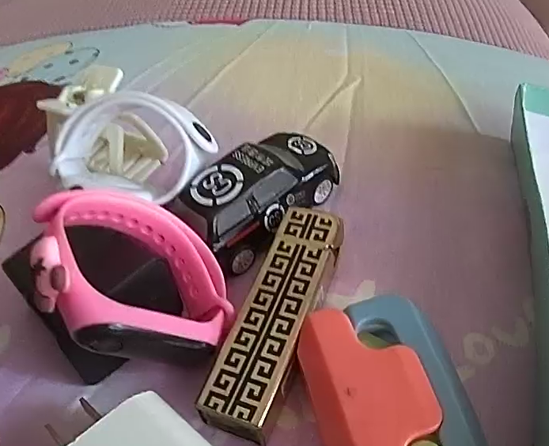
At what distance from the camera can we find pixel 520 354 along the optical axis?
14.0 cm

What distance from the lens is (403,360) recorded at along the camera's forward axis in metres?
0.122

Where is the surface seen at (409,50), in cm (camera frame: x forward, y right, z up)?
(29.2, 9.0, 11.3)

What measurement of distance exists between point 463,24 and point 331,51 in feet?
0.549

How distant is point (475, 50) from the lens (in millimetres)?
299

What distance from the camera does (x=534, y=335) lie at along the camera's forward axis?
144 millimetres

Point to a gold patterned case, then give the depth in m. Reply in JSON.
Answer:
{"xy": [272, 320], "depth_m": 0.141}

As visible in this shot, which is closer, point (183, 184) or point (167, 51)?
point (183, 184)

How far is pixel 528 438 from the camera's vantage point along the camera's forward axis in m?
0.120

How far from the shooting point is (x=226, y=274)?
0.168 metres

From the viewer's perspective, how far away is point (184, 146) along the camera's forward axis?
16.7 cm

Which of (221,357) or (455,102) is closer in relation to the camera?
(221,357)

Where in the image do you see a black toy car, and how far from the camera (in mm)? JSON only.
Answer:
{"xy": [256, 190], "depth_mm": 166}

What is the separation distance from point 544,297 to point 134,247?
0.127m

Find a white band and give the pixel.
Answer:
(134, 146)

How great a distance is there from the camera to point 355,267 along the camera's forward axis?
0.550ft

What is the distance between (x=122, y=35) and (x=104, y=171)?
219 millimetres

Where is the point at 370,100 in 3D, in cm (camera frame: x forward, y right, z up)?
(24.3, 5.1, 6.4)

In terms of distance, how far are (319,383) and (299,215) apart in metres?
0.065

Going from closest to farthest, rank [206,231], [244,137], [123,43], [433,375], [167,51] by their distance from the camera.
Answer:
[433,375] → [206,231] → [244,137] → [167,51] → [123,43]

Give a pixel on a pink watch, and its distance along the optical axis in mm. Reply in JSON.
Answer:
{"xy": [134, 281], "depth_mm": 139}
